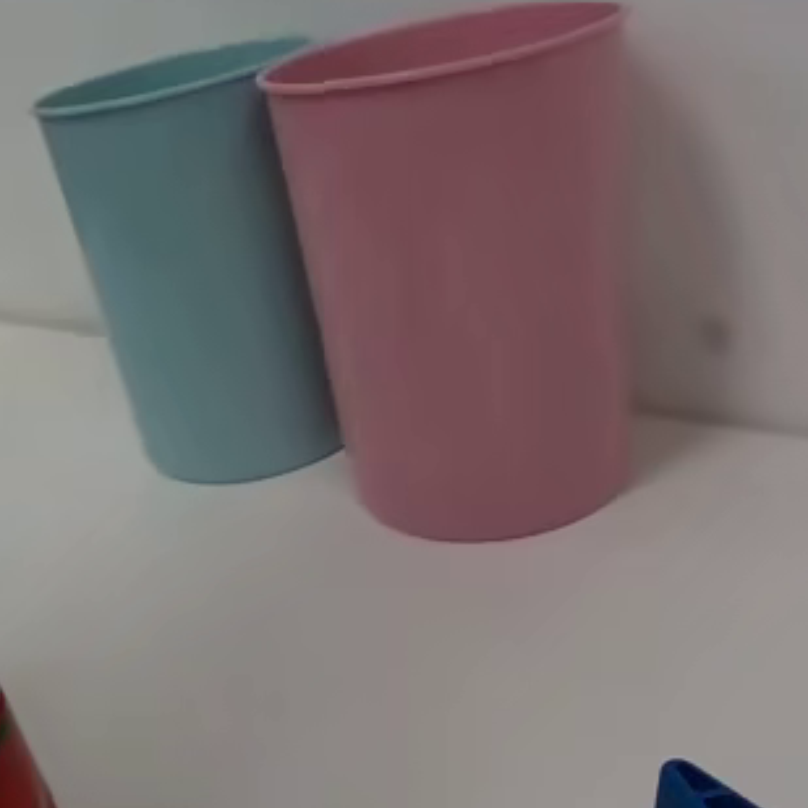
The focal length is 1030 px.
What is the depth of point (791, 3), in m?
0.446
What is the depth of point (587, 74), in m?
0.413
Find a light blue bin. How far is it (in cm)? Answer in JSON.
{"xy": [179, 205], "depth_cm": 52.8}
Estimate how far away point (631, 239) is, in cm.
54.9
